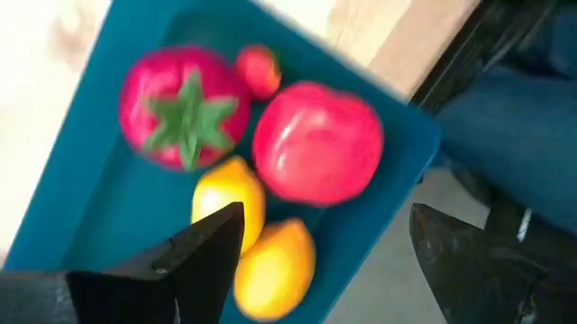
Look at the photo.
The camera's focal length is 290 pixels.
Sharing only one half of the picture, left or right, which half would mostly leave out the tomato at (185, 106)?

right

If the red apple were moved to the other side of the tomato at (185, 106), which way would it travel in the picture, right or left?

left

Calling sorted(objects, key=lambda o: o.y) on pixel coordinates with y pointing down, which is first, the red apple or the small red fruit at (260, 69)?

the small red fruit

